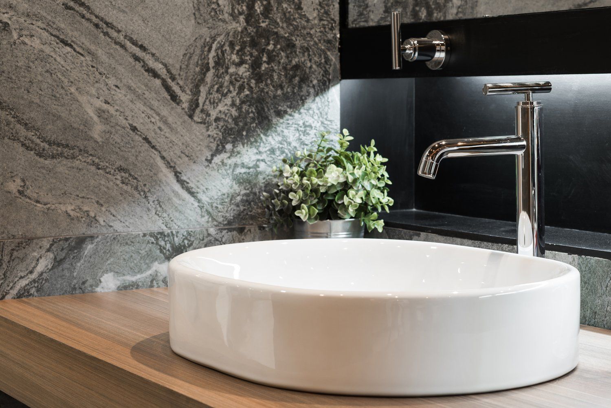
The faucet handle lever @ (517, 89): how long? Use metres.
0.09
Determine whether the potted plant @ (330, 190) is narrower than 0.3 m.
Yep.
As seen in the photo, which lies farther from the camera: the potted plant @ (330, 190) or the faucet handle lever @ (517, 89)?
potted plant
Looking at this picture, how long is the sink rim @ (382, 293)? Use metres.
0.42
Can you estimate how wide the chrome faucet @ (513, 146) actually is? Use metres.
0.15
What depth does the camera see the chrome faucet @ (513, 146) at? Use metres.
1.35
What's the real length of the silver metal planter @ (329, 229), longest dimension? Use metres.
0.11
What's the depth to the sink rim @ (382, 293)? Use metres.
1.13
